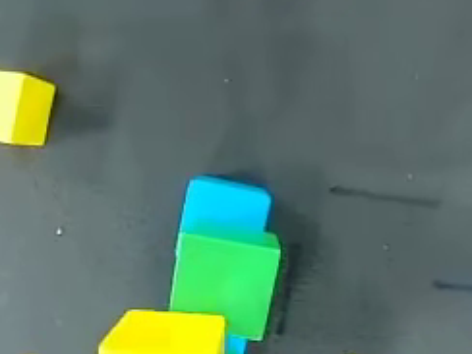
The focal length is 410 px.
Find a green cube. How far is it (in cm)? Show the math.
Location: (225, 264)
Opposite edges: (175, 274), (273, 288)
Size in the image = √((273 − 175)² + (288 − 274)²) = 99 px
True size ≈ 3.0 cm
Depth = focal length × true size / size in the image = 410 × 3.0 / 99 = 12.4 cm
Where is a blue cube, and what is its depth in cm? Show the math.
Location: (221, 204)
Opposite edges: (184, 204), (269, 204)
Size in the image = 269 − 184 = 85 px
True size ≈ 3.1 cm
Depth = focal length × true size / size in the image = 410 × 3.1 / 85 = 15.0 cm
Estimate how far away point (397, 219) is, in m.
0.167
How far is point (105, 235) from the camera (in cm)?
18.6
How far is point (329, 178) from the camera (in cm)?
16.9
